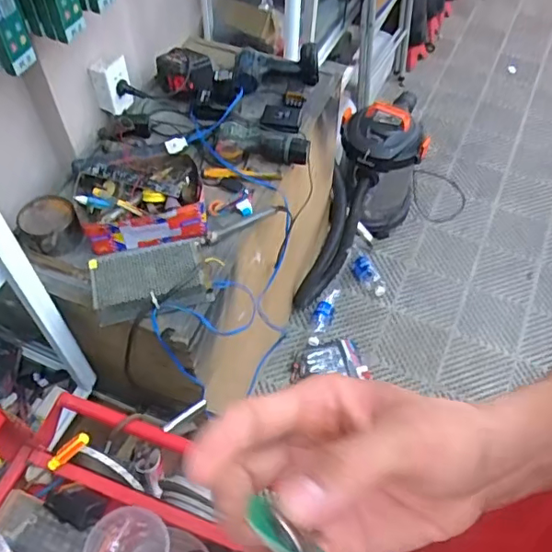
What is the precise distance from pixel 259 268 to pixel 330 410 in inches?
37.14

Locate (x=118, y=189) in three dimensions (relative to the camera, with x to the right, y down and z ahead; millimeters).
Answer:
(-302, -166, 1057)

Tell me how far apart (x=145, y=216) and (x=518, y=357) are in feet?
4.201

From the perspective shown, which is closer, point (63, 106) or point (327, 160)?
point (63, 106)

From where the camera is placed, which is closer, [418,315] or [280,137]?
[280,137]

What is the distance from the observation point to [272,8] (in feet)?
5.198

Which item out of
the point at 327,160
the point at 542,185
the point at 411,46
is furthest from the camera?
the point at 411,46

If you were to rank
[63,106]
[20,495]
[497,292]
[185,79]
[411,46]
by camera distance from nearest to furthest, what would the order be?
[20,495] < [63,106] < [185,79] < [497,292] < [411,46]

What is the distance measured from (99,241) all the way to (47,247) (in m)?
0.101

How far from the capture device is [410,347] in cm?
172.1

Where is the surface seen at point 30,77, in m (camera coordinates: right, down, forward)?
(-0.467, -0.378, 1.054)

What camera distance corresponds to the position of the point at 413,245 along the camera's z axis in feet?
6.359

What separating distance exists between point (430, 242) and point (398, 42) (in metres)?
0.918

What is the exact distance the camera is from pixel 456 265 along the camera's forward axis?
1.924m

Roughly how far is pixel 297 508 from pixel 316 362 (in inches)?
57.03

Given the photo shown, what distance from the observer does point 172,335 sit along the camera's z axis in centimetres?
94.8

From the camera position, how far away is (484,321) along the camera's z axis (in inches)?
70.93

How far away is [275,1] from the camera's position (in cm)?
154.8

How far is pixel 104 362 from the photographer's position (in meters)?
1.142

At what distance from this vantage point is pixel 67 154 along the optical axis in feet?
3.870

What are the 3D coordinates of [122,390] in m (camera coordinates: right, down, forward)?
(-0.337, 0.252, 1.218)

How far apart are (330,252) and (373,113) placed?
0.455 metres
